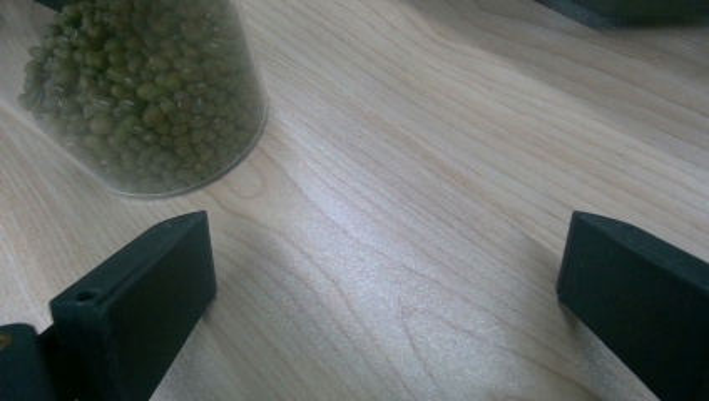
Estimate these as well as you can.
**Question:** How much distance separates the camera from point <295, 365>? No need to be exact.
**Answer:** 0.08 meters

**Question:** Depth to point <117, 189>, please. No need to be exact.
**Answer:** 0.10 meters

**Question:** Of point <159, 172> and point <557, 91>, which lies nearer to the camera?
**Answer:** Point <159, 172>

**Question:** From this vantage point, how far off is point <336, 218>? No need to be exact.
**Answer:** 0.10 meters

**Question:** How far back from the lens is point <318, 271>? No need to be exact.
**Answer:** 0.10 meters

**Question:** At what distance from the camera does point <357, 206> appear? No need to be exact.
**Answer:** 0.10 meters

